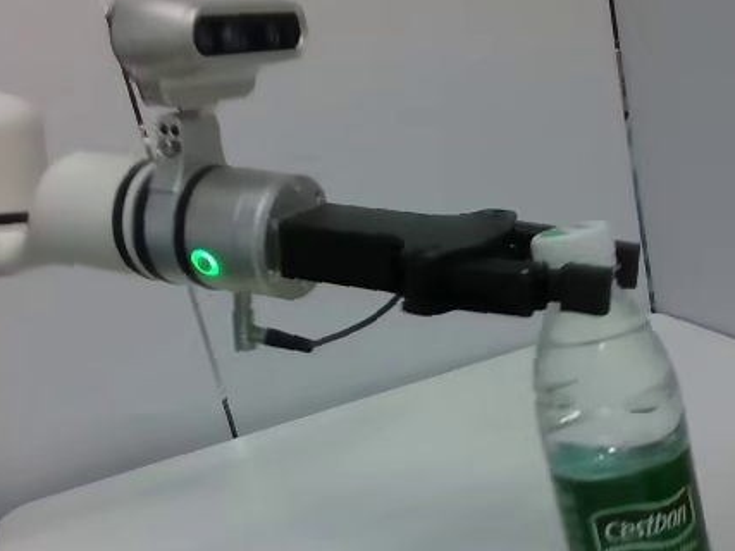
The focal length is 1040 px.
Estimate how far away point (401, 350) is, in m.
0.92
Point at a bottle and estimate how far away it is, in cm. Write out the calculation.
Location: (613, 427)
Opposite edges: (557, 495), (692, 468)
Size in pixels = √((692 − 557)² + (495 − 468)²) = 138 px
Physical size ≈ 5.7 cm
Distance from the camera = focal length × physical size ÷ size in pixels = 1040 × 5.7 ÷ 138 = 43.0 cm
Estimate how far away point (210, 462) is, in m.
0.84
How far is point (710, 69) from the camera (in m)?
0.79
